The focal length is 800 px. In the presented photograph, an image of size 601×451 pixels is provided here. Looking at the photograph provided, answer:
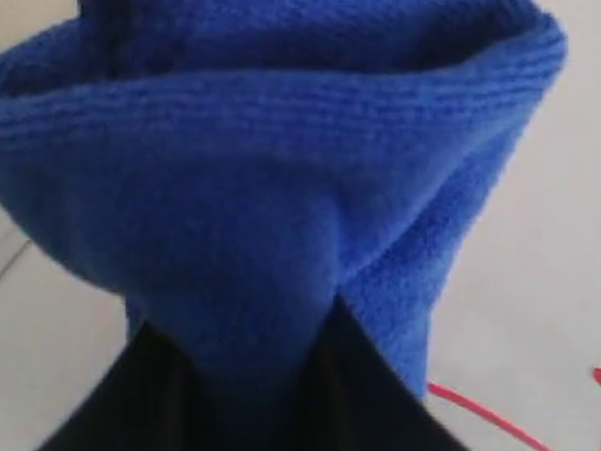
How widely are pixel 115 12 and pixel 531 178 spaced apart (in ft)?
0.48

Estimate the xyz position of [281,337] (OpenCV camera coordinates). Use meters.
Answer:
(-0.002, 0.012, 0.087)

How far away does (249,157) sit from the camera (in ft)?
0.26

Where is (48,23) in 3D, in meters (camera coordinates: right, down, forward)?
(-0.071, -0.057, 0.219)

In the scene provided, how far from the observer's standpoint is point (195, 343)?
87 millimetres

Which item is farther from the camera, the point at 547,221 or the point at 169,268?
the point at 547,221

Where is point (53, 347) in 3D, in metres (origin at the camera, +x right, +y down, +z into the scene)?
(-0.065, 0.032, 0.213)

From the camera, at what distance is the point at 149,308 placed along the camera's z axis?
8.7cm

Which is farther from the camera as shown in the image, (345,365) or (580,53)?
(580,53)

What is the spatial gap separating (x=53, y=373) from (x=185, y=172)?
150 millimetres

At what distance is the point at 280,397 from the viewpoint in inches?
3.59

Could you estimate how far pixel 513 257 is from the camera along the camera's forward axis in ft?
0.69

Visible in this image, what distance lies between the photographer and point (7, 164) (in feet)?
0.27

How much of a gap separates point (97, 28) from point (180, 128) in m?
0.02

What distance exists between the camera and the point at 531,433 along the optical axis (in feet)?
0.68

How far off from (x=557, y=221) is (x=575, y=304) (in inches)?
0.82

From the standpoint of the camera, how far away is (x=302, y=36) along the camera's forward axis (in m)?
0.09

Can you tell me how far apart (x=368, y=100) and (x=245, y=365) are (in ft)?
0.10

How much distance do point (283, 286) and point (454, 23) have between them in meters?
0.04

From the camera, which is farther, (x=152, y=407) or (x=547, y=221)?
(x=547, y=221)

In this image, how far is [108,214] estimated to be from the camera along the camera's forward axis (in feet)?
0.27
